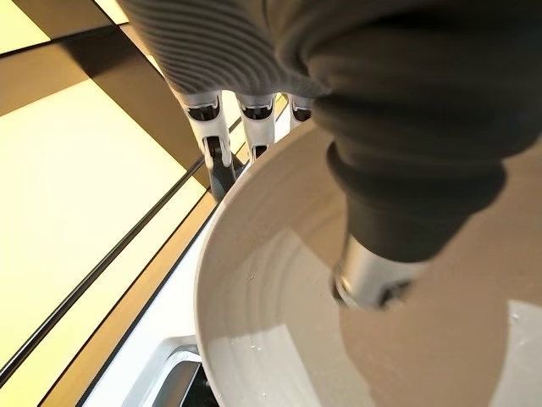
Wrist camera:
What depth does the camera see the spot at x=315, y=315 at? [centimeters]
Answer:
Estimated at 16.1cm.
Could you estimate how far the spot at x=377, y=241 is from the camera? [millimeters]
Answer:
Roughly 74mm.
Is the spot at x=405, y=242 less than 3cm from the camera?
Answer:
nope
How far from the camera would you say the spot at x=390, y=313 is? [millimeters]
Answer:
Around 157mm.
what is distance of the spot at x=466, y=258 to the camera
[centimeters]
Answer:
Somewhere near 14.7cm.
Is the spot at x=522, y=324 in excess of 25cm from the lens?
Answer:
nope
